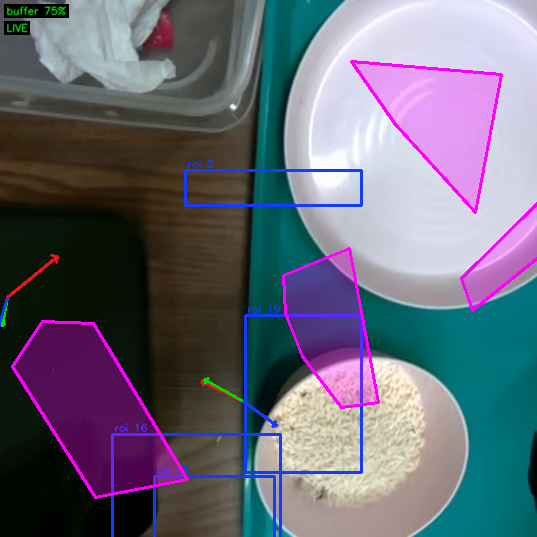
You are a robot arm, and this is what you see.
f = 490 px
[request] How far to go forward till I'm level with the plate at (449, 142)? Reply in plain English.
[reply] Depth-wise, along the approach, the plate at (449, 142) lies in front of the fingers by 21.3 cm.
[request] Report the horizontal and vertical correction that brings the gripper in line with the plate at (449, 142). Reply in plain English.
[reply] Pointing the fingers straight at the plate at (449, 142) calls for a shift of 7.6 cm to the right and 1.5 cm up.
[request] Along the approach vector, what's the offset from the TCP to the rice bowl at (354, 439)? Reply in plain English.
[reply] Projected onto the approach axis, the distance from the fingertips to the rice bowl at (354, 439) comes to 14.6 cm.
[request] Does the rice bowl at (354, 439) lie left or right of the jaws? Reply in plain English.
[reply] Relative to the end effector, the rice bowl at (354, 439) falls on the right.
